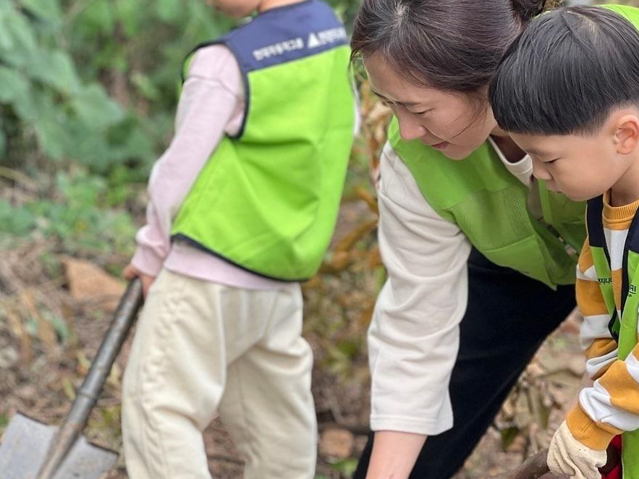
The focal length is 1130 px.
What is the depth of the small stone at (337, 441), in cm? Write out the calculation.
Edges: (318, 443), (355, 443)
True size ~ 10.8 cm
Size in the image = 355 - 318 = 37 px
Distance = focal length * true size / size in the image = 1130 * 10.8 / 37 = 329.8 cm
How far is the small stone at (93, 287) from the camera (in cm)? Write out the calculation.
Edges: (64, 276), (124, 291)
True size ~ 21.0 cm
Size in the image = sqrt((124 - 64)**2 + (291 - 276)**2) = 62 px
Distance = focal length * true size / size in the image = 1130 * 21.0 / 62 = 382.7 cm
